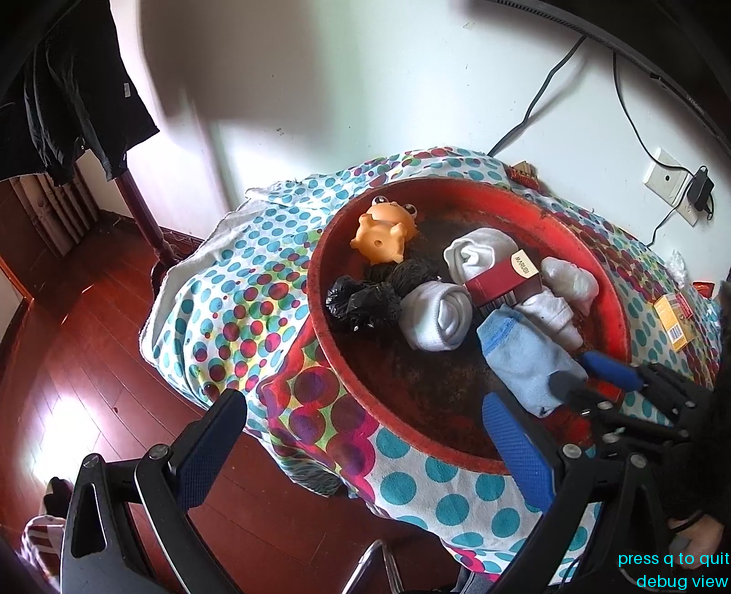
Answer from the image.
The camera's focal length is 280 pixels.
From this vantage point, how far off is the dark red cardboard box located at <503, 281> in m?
Around 0.205 m.

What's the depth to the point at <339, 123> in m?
Around 0.461 m.

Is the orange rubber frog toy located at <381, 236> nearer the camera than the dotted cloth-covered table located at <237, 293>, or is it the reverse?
The orange rubber frog toy.

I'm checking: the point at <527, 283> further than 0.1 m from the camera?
Yes.

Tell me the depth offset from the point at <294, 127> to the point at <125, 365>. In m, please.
Around 0.302 m.

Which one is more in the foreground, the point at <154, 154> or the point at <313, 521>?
The point at <313, 521>.

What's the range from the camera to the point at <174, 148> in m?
Around 0.648 m.

